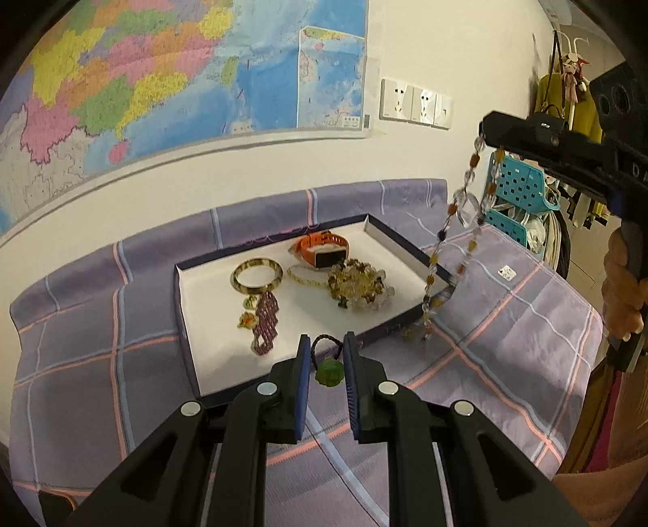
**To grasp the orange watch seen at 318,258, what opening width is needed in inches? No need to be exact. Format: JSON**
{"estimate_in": 3}

